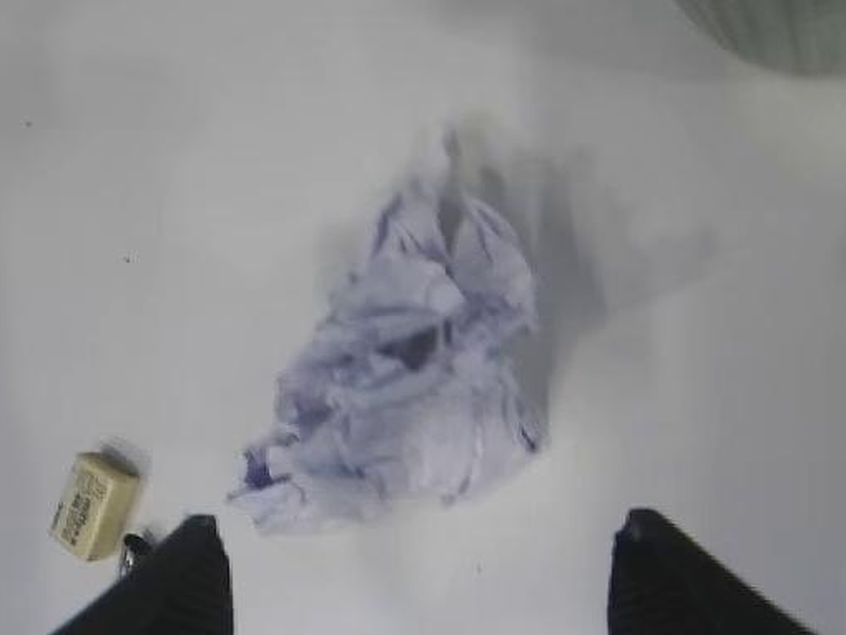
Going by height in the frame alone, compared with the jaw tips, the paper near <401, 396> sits higher.
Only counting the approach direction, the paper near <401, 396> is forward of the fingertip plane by 8.3 centimetres.
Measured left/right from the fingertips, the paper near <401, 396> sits 0.2 centimetres to the left.
